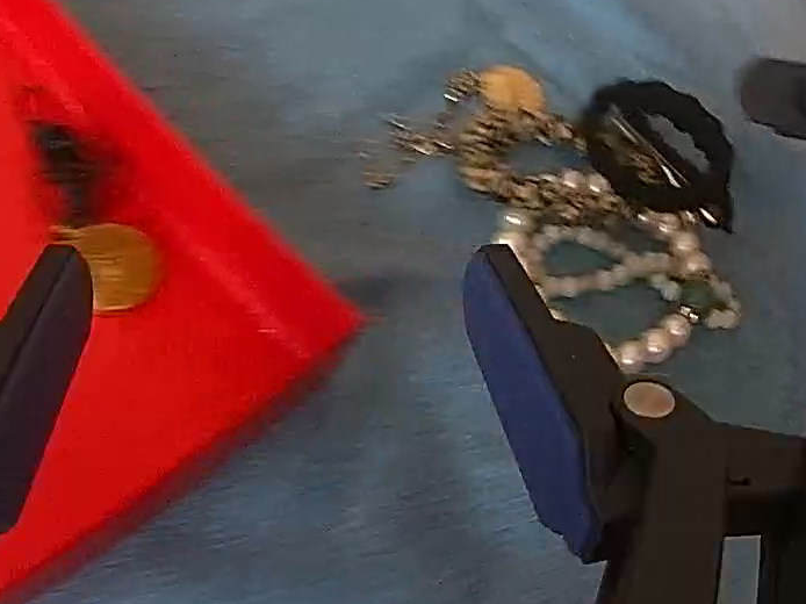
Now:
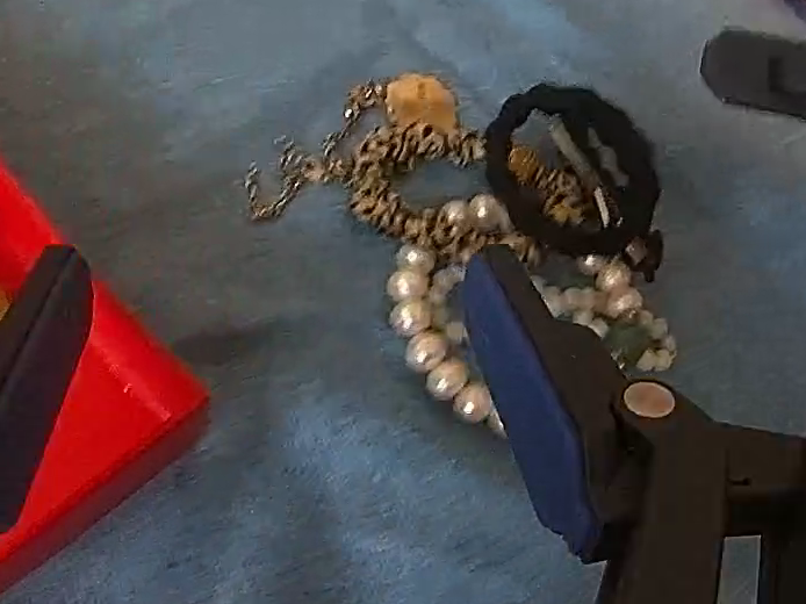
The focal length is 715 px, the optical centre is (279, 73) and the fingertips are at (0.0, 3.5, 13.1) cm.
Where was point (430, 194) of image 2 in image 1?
[531, 167]
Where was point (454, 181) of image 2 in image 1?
[548, 157]
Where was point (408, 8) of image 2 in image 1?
[496, 10]
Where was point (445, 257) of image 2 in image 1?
[543, 218]
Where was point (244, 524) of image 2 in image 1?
[372, 453]
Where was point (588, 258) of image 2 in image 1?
[666, 222]
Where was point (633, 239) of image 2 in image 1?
[711, 205]
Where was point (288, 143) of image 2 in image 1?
[399, 122]
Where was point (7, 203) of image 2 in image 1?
[161, 165]
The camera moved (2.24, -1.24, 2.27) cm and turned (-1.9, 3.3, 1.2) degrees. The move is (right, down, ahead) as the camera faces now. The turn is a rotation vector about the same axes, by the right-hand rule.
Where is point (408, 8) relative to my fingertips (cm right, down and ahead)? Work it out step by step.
In image 1: (496, 10)
Lens distortion: too large to triangulate
Estimated depth ≈ 24.7 cm
Right of the camera = (x − centre x) × depth / focal length = (408 − 279) × 24.7 / 715 = 4.5 cm
Down from the camera = (y − centre y) × depth / focal length = (8 − 73) × 24.7 / 715 = -2.2 cm
From the fingertips = (right, down, depth) − fingertips = (4.5, -2.2, 24.7) − (0.0, 3.5, 13.1) = (4.5, -5.7, 11.6) cm
Between the fingers? no
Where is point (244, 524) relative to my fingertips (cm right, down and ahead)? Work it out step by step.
In image 1: (372, 453)
Lens distortion: too large to triangulate
Estimated depth ≈ 13.0 cm
Right of the camera ≈ -0.7 cm
Down from the camera ≈ 9.6 cm
From the fingertips = (right, down, depth) − fingertips = (-0.7, 9.6, 13.0) − (0.0, 3.5, 13.1) = (-0.7, 6.1, -0.1) cm
Between the fingers? no
